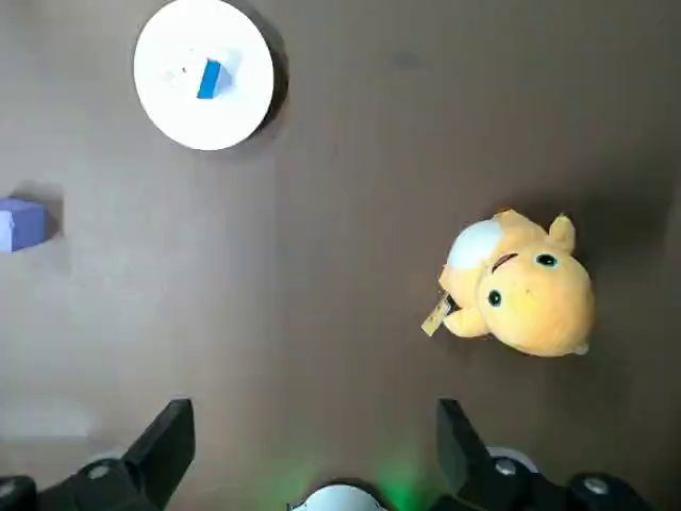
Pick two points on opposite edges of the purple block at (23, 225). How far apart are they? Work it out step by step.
Physical size: about 6.9 cm
Edges: (23, 200), (23, 247)
Size in the image = 247 - 200 = 47 px
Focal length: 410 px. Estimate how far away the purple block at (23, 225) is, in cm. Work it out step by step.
Distance from the camera = focal length * physical size / size in the image = 410 * 6.9 / 47 = 60.2 cm
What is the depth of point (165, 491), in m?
0.115
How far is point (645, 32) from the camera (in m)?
0.507
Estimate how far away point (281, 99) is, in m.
0.549
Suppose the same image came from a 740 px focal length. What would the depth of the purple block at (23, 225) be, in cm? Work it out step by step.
Distance from the camera = focal length * physical size / size in the image = 740 * 6.9 / 47 = 108.6 cm
